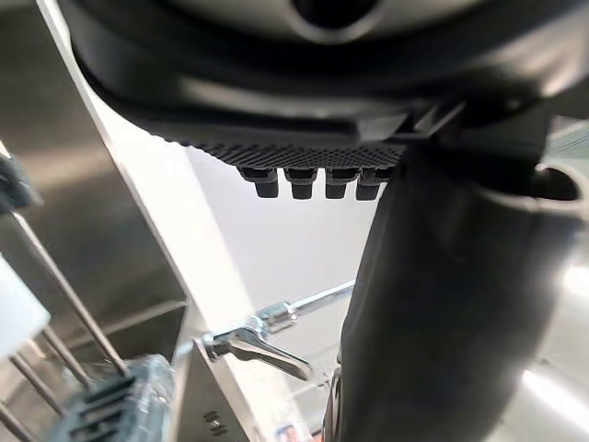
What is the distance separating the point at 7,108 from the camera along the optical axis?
0.266 meters

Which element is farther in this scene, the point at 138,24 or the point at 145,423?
the point at 145,423

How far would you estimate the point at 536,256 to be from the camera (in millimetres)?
44

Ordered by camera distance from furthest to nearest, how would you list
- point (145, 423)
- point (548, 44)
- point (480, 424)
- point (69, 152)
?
point (69, 152) → point (145, 423) → point (480, 424) → point (548, 44)

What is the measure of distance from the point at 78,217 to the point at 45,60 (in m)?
0.165

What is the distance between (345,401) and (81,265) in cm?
39.0

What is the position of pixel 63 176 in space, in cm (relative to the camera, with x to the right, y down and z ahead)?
(-27.0, -6.5, 30.4)

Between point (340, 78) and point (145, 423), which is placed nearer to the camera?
point (340, 78)

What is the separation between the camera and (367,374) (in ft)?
0.208

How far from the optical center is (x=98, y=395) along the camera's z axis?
8.89 inches

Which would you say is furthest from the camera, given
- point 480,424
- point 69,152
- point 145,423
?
point 69,152

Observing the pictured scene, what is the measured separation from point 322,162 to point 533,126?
0.141 ft

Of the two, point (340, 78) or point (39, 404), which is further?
point (39, 404)

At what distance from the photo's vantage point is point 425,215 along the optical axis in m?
0.050

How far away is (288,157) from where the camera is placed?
0.069m

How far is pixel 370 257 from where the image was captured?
62mm

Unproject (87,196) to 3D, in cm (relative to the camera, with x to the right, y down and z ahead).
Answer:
(-25.6, -4.5, 32.2)

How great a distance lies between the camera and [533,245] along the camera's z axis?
4.3cm

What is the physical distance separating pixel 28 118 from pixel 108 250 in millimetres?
161

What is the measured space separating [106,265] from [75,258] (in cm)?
3.3

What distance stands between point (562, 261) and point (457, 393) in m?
0.032

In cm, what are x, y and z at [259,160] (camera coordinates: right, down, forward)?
(-1.3, -2.0, 7.4)

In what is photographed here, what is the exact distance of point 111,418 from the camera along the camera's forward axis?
0.661 ft
